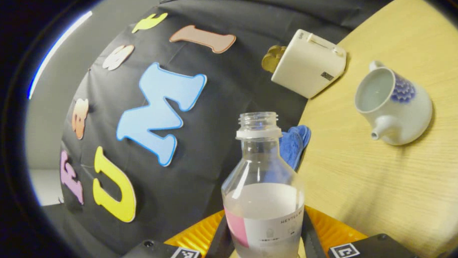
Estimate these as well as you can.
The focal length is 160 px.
How much distance separates the camera from the bottle at (262, 197), in centimetres?
Answer: 8.7
Give me the range from the camera to the point at (257, 53). [centimetres]
Answer: 58.0
How far apart are the teapot at (394, 105) and the bottle at (262, 197) in real space, point to point, in centimetres?
Answer: 13.8
what is distance of the point at (187, 221) to the camera
[centimetres]
Answer: 53.1
For this image, determine the depth of the teapot at (394, 105). [centimetres]
Answer: 7.8
Which is further off, the table at (390, 192) or the toaster at (309, 63)?
Answer: toaster
